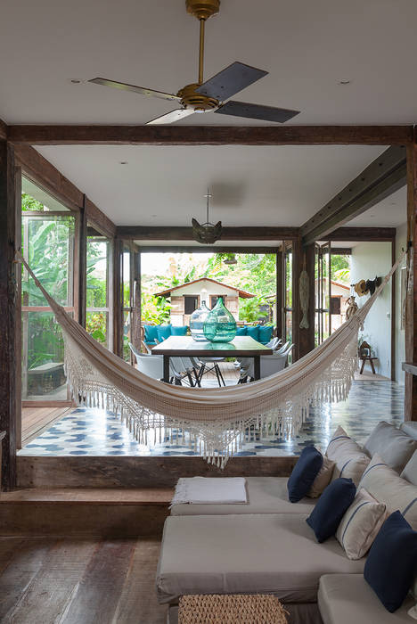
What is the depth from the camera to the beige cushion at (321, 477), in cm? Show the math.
Edge pixels: (329, 459), (314, 499)
Actual size across the line of sight ≈ 20.7 cm
Size in pixels = √((329 − 314)² + (499 − 459)²) = 43 px
Focal length ≈ 560 px
Depth = focal length × actual size ÷ size in pixels = 560 × 20.7 ÷ 43 = 269.6 cm
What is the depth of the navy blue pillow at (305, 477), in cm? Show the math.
Edge pixels: (316, 448), (291, 503)
Actual size across the line of sight ≈ 29.1 cm
Size in pixels = √((316 − 291)² + (503 − 448)²) = 60 px
Depth = focal length × actual size ÷ size in pixels = 560 × 29.1 ÷ 60 = 271.6 cm
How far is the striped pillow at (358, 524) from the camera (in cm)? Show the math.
Edge pixels: (378, 501), (348, 558)
Actual size across the line of sight ≈ 24.2 cm
Size in pixels = √((378 − 348)² + (558 − 501)²) = 64 px
Depth = focal length × actual size ÷ size in pixels = 560 × 24.2 ÷ 64 = 211.8 cm
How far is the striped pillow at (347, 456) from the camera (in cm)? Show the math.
Edge pixels: (353, 439), (332, 479)
Actual size across the line of sight ≈ 21.5 cm
Size in pixels = √((353 − 332)² + (479 − 439)²) = 45 px
Depth = focal length × actual size ÷ size in pixels = 560 × 21.5 ÷ 45 = 267.6 cm
